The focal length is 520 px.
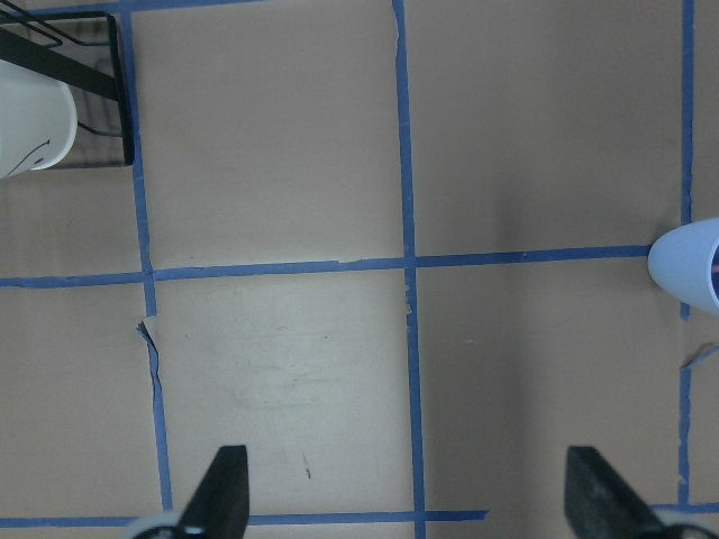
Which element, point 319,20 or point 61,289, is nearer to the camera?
point 319,20

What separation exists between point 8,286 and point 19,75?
9.07 inches

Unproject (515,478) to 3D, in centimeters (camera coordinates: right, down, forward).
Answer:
(14.1, 19.2, 48.2)

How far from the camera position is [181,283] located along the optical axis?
18.93 inches

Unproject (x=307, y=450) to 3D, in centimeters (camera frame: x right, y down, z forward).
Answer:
(-5.2, 16.9, 49.0)

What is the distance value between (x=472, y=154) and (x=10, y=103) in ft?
1.133

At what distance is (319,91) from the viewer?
459mm

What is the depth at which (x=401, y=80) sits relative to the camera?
1.490ft

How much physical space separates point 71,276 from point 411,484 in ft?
1.222

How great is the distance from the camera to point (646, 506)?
11.3 centimetres

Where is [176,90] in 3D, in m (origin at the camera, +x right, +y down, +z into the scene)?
(-0.165, -0.162, 0.465)

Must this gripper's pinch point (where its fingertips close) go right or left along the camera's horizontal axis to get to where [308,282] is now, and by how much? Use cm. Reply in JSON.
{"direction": "left", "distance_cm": 6.2}

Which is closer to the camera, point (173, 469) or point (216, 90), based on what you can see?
point (216, 90)

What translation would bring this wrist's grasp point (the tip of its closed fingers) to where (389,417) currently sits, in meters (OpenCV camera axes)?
(0.012, 0.078, 0.323)

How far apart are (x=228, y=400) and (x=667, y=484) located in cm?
41.2

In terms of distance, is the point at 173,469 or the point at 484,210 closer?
the point at 484,210

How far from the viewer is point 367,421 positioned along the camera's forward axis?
1.589 ft

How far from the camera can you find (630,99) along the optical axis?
1.464 ft

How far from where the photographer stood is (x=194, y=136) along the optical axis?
0.468m

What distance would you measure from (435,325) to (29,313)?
0.381 meters

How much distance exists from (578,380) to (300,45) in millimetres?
387

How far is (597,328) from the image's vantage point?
1.528 feet

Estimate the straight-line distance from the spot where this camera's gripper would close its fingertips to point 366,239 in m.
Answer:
0.320

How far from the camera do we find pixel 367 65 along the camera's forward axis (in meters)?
0.454

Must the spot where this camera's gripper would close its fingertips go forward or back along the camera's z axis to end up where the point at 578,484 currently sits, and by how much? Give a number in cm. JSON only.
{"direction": "back", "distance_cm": 2.4}
